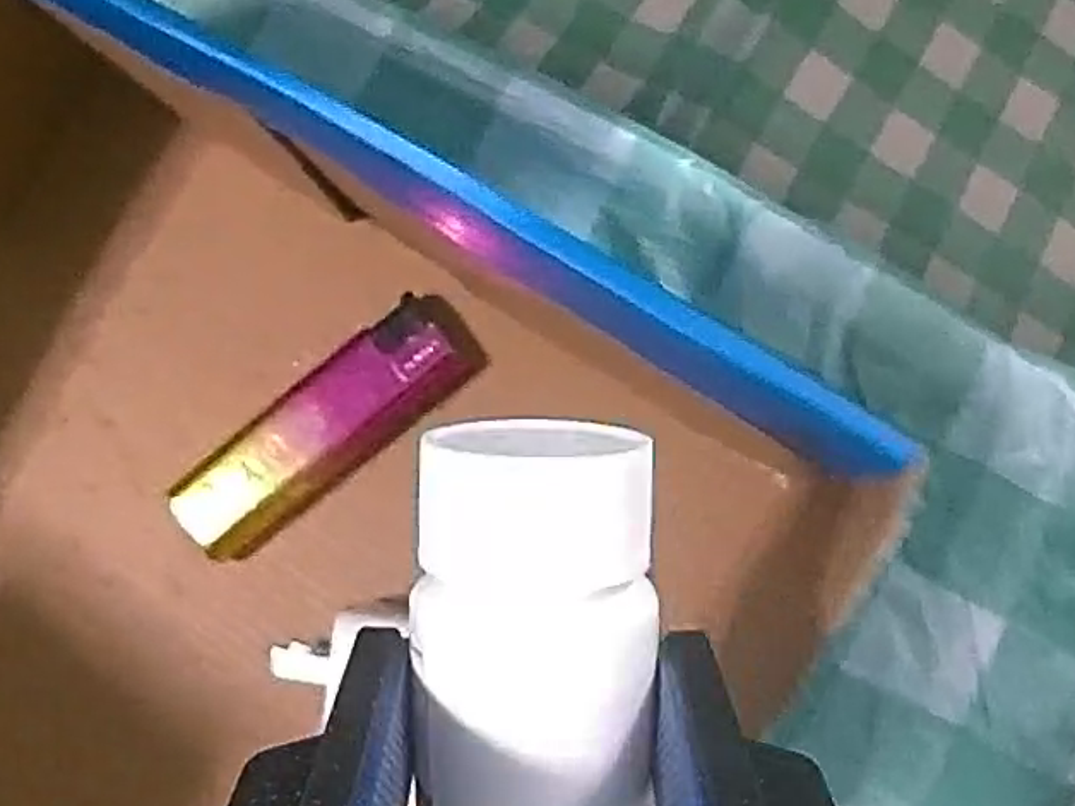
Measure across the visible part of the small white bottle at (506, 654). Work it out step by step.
True span ≈ 2.6 cm
Edge pixels: (413, 654), (656, 654)
Apparent span = 656 - 413 = 243 px
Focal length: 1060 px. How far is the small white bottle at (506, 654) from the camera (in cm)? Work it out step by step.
Depth = focal length * true span / apparent span = 1060 * 2.6 / 243 = 11.3 cm
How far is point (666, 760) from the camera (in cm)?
10.6
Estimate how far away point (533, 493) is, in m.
0.104
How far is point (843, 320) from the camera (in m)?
0.244
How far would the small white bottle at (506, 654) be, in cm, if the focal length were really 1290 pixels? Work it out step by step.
Depth = focal length * true span / apparent span = 1290 * 2.6 / 243 = 13.8 cm
